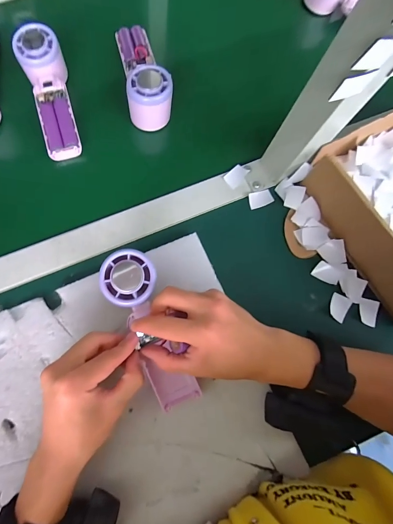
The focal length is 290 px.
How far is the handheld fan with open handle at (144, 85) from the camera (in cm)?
38.5
